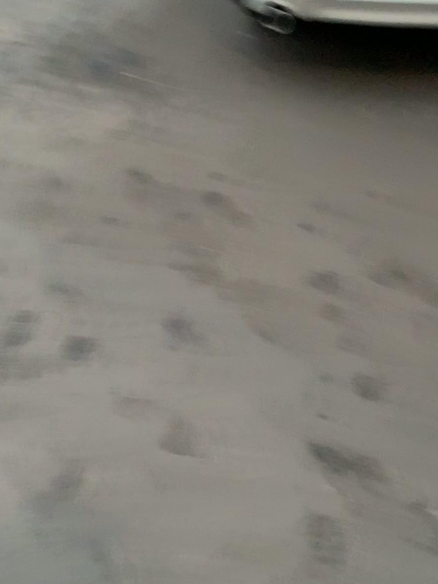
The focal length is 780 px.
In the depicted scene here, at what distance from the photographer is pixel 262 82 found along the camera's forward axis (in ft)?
9.86

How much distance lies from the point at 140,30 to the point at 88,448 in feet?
7.89

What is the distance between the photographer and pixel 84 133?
109 inches

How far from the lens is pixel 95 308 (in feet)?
6.66

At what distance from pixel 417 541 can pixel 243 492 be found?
0.34 metres

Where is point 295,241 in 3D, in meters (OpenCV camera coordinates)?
(0.21, -0.14, 2.18)

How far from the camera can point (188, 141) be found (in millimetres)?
2668

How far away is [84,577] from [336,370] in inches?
26.9

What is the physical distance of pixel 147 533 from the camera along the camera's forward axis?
1516mm

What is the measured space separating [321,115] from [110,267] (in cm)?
105

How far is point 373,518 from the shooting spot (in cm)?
149

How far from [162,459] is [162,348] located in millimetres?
326

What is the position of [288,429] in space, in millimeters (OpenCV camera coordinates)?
(146, 290, 1666)

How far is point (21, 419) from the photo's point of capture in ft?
5.79

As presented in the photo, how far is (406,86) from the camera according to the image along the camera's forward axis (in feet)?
9.48

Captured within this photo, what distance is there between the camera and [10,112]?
2.94 m

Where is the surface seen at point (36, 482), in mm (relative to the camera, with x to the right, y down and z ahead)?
(-365, 380, 1633)
